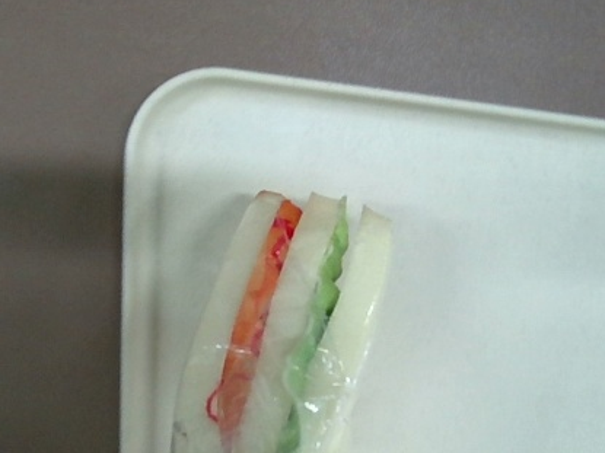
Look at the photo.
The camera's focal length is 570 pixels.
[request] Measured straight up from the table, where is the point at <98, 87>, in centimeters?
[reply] 0.0 cm
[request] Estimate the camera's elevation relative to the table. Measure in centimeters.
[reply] 23.5 cm
